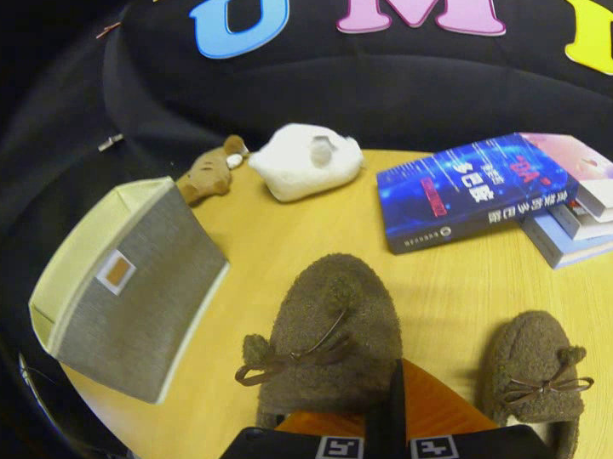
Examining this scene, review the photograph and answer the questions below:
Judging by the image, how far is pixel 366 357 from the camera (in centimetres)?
11.2

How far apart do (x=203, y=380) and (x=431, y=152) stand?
26.83 inches

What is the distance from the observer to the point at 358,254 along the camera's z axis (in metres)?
0.360

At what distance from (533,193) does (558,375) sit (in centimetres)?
24.3

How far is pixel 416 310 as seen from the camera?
0.270 m

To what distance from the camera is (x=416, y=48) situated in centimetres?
43.9

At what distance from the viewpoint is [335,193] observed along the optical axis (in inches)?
19.20

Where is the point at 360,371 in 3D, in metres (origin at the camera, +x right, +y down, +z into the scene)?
(0.020, 0.070, 0.105)

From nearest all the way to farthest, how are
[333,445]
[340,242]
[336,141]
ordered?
[333,445] → [340,242] → [336,141]

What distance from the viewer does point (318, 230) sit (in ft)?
1.385

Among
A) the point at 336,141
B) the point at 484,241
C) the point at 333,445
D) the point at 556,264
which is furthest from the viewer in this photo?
the point at 336,141

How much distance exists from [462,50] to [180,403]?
83.2cm

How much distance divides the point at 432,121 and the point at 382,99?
12.9 cm

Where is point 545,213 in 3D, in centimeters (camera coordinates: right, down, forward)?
(31.5, -3.4, 27.6)

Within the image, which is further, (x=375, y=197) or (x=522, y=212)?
(x=375, y=197)

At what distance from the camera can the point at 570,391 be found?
9.8 cm

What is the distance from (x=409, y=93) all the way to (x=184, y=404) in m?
0.746

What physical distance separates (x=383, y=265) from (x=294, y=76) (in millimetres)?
566

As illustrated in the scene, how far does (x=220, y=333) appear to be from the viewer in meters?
0.329

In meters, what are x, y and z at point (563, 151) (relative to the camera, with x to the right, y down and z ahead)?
(0.394, -0.165, 0.293)

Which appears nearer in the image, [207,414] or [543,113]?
[207,414]

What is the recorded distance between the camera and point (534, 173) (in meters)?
0.267
